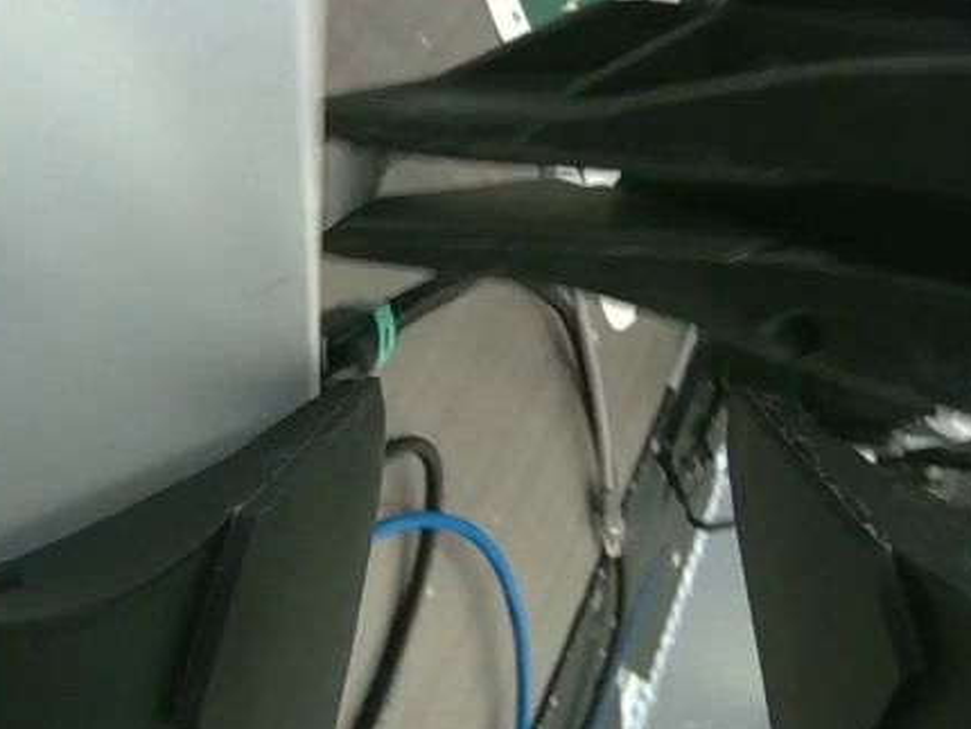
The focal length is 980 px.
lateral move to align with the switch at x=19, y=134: 4 cm to the left
